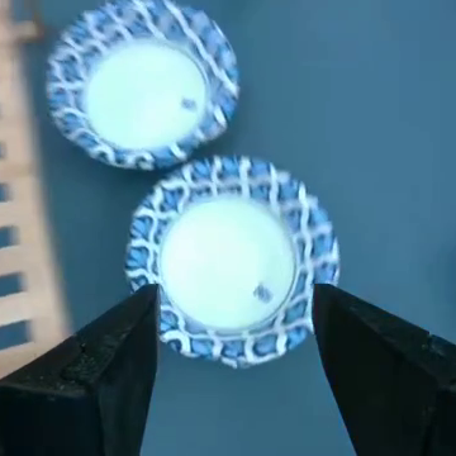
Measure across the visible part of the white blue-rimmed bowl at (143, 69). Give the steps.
Actual size: about 18.6 cm
Opposite edges: (47, 84), (237, 84)
Size in pixels = 237 - 47 = 190 px
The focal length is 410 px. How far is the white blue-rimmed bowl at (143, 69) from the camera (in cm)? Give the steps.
Distance from the camera = focal length * actual size / size in pixels = 410 * 18.6 / 190 = 40.1 cm
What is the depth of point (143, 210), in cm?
37.0
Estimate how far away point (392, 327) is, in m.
0.080
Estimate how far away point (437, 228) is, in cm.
43.3
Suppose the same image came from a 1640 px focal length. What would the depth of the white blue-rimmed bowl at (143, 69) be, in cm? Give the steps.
Distance from the camera = focal length * actual size / size in pixels = 1640 * 18.6 / 190 = 160.5 cm
